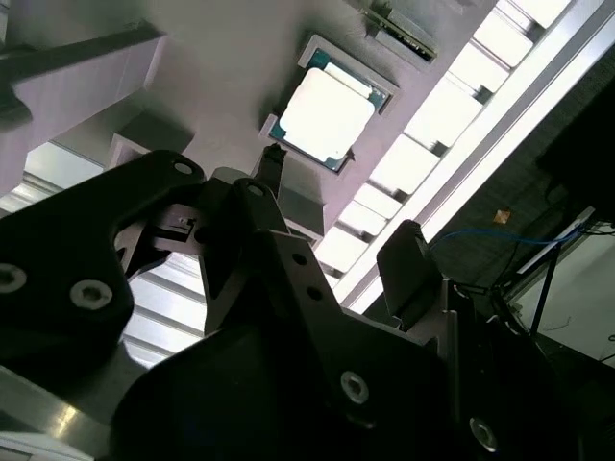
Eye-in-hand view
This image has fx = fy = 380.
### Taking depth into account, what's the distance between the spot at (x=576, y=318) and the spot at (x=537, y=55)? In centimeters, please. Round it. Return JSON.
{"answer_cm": 136}

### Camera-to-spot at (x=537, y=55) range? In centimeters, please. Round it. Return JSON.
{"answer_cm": 21}

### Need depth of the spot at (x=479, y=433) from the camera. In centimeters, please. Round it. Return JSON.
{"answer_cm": 7}

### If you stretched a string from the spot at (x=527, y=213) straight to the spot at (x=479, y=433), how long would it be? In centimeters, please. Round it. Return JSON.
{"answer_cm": 130}

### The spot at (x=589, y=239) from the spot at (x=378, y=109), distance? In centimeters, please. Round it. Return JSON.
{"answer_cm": 116}

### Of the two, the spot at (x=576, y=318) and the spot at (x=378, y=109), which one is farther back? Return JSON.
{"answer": "spot at (x=576, y=318)"}

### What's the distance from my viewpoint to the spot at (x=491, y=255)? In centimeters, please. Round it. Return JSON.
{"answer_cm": 128}

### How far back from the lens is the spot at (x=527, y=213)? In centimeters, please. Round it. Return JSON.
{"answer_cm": 119}

